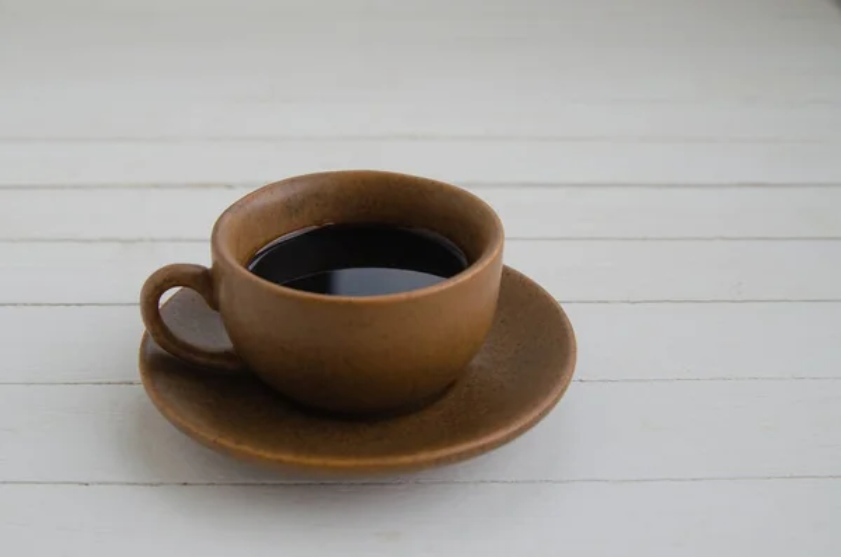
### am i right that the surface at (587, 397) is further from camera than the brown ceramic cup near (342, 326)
Yes

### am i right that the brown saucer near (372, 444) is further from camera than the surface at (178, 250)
No

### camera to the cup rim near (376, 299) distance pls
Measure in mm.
The depth is 537 mm.

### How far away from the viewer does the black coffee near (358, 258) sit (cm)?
It's about 60.0 cm away.

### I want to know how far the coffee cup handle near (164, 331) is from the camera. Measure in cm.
58.3 cm, roughly.

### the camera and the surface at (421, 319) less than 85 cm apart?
Yes

